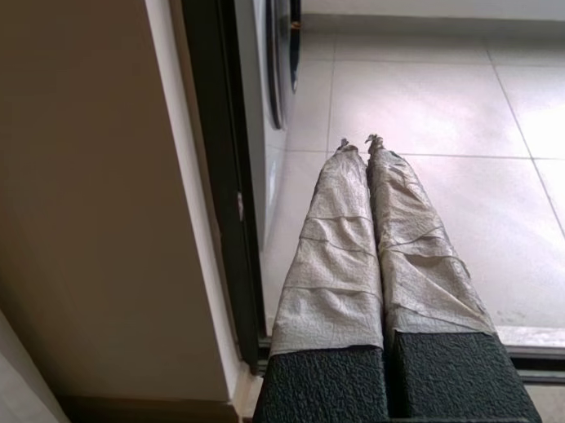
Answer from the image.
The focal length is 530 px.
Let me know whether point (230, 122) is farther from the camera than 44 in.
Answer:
No
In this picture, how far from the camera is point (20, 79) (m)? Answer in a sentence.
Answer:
The z-distance from the camera to point (20, 79) is 0.421 m.
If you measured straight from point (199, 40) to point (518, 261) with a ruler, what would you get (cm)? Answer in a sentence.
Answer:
Point (199, 40) and point (518, 261) are 102.8 cm apart.
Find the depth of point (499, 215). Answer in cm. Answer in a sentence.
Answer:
Looking through the camera, point (499, 215) is about 133.4 cm away.
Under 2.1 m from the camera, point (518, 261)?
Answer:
Yes
